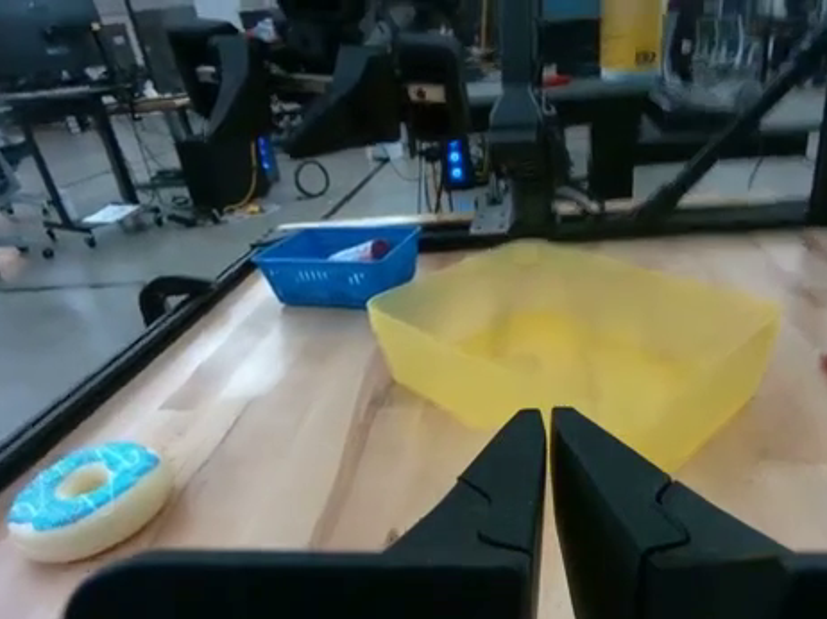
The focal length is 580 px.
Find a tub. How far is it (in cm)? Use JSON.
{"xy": [571, 349], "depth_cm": 49.6}
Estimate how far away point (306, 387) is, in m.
0.47
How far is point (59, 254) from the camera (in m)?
3.45
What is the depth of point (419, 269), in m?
0.70
